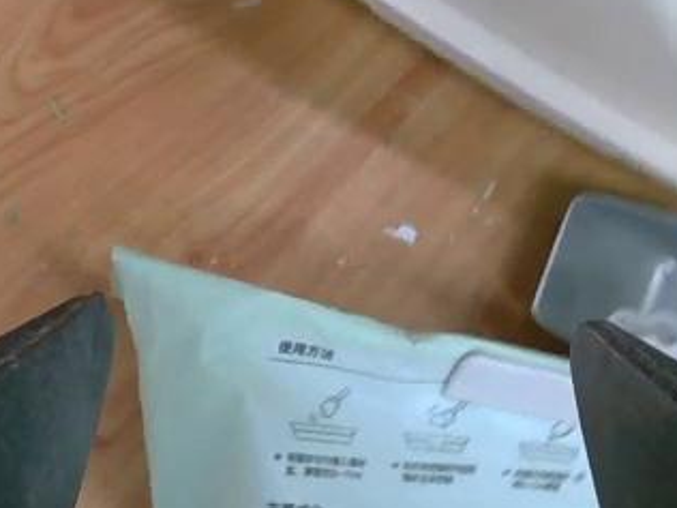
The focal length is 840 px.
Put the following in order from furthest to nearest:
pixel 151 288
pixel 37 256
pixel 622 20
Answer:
pixel 37 256
pixel 151 288
pixel 622 20

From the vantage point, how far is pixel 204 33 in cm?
32.7

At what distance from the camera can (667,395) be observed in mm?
104

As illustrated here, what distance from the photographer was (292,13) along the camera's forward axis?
33.4 cm

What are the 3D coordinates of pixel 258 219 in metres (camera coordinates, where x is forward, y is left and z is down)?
(0.333, 0.032, -0.014)

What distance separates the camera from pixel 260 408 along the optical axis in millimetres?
264

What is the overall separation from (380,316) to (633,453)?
23.1 cm

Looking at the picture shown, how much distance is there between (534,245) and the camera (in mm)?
360

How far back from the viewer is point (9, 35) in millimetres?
311

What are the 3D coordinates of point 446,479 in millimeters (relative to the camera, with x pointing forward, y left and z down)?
(287, -37, 76)

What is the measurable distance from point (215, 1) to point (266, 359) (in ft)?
0.487

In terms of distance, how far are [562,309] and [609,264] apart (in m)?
0.032

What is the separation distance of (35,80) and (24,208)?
0.160ft

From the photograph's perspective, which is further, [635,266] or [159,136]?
[635,266]

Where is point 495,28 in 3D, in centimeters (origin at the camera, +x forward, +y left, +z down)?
(26.1, -5.0, -7.1)

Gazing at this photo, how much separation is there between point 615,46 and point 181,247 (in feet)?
0.573

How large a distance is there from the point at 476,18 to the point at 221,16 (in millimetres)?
114

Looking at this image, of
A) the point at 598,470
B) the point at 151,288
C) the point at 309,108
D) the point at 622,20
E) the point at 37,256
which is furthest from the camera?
the point at 309,108

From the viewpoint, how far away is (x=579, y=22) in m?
0.246

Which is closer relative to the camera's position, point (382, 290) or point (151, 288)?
point (151, 288)

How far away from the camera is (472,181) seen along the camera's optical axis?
0.353 metres

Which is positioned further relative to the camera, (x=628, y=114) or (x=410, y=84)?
(x=410, y=84)

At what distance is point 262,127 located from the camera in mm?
333
